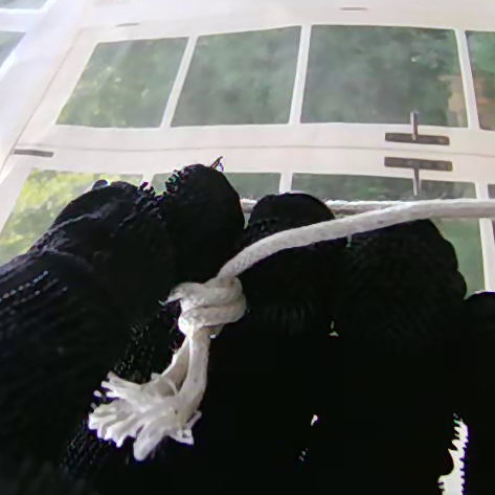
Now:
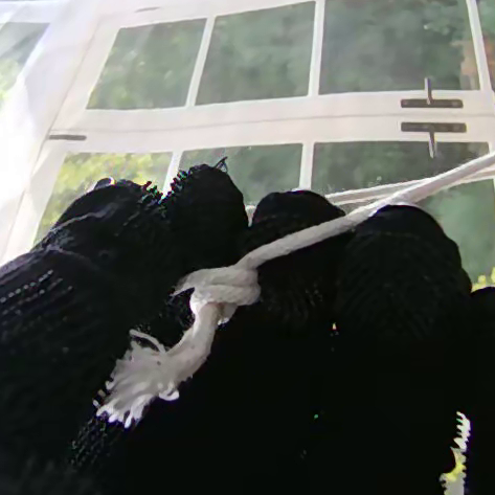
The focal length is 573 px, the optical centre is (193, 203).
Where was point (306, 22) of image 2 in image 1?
[290, 47]
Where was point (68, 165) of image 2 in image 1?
[31, 183]
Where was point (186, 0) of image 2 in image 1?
[169, 18]
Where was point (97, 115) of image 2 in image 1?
[67, 131]
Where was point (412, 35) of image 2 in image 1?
[400, 66]
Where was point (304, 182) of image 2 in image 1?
hidden
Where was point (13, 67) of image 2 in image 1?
out of view
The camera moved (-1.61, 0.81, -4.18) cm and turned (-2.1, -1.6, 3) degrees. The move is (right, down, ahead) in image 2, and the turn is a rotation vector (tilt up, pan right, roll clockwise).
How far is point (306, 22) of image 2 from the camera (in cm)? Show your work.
Same point in image 1: (290, 47)
Lens distortion: small
Corrected for the turn = (290, 47) rotated by (2.1, 1.6, -3) degrees = (299, 18)
Shift in x = 299 − 306 = -7 px, too small to triangulate
Depth by eye ≈ 77.6 cm
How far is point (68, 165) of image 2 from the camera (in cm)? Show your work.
Same point in image 1: (31, 183)
Lens distortion: small
Corrected for the turn = (31, 183) rotated by (2.1, 1.6, -3) degrees = (47, 170)
Shift in x = 47 − 68 = -21 px
Pixels from centre = 47 − 193 = -146 px
Depth = (focal length × move right − pixels from centre × move ahead) / shift = (573 × (-1.61) − (-146) × (-4.18)) / (-21) = (-922.53 − 610.28) / (-21) = -1532.81 / (-21) = 73.0 cm
